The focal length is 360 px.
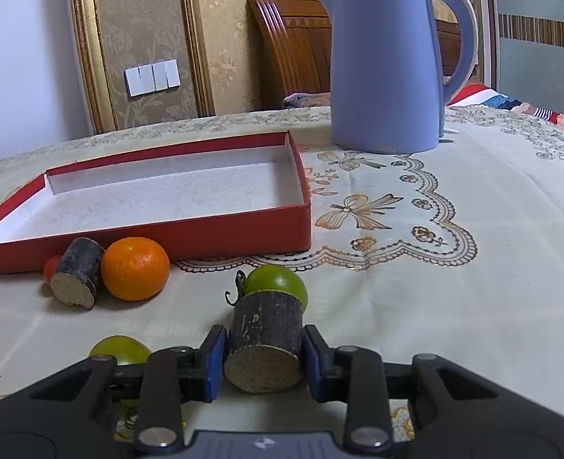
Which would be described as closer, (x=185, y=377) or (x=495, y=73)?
(x=185, y=377)

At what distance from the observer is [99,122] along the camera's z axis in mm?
948

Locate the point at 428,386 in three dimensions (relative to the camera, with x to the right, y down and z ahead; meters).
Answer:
(0.034, 0.035, 0.072)

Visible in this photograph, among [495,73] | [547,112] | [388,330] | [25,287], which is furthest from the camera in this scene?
[495,73]

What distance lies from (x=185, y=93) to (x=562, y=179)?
108.4cm

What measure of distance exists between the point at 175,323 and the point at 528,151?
1.611 ft

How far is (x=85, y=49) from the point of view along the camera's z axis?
0.840 metres

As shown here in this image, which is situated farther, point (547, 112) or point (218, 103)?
point (547, 112)

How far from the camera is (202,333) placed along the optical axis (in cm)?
18.2

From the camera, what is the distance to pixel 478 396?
68 mm

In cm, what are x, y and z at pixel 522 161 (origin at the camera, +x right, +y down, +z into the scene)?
(30.3, -8.9, 37.5)

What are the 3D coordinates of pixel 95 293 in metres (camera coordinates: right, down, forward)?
(-0.117, 0.040, 0.203)

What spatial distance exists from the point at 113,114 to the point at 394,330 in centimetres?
106.4

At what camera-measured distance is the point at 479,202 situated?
28.6 cm

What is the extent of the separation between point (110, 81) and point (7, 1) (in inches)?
18.59

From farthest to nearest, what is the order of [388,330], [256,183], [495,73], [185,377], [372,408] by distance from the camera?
1. [495,73]
2. [256,183]
3. [388,330]
4. [185,377]
5. [372,408]

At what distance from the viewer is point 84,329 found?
18.7 centimetres

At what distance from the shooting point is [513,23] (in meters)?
2.454

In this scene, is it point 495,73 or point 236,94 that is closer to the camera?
point 236,94

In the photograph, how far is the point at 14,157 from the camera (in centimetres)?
74.6

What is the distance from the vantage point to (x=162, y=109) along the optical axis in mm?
1076

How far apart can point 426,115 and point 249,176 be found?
23.3cm

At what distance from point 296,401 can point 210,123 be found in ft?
1.945
